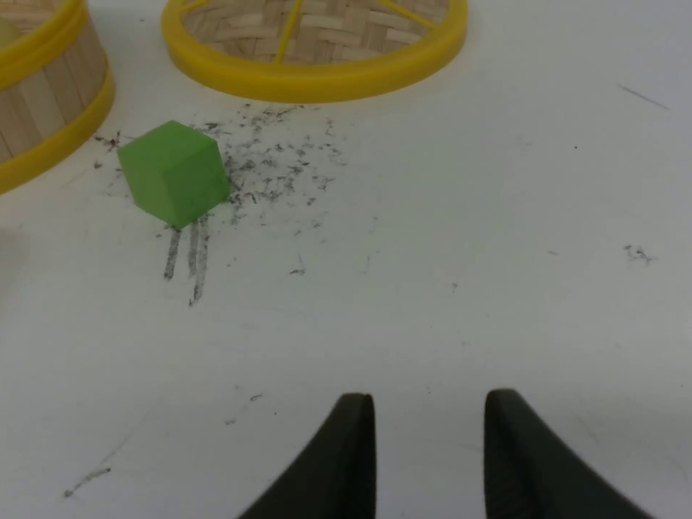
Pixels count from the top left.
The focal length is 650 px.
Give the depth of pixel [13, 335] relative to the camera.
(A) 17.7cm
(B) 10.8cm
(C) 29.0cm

(C)

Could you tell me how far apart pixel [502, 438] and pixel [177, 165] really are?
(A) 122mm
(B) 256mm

(B)

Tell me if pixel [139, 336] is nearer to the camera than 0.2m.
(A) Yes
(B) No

(B)

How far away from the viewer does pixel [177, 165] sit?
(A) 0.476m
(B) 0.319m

(B)

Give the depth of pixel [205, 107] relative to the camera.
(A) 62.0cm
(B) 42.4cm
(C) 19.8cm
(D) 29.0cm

(B)

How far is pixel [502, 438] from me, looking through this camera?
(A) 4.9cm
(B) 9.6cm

(B)

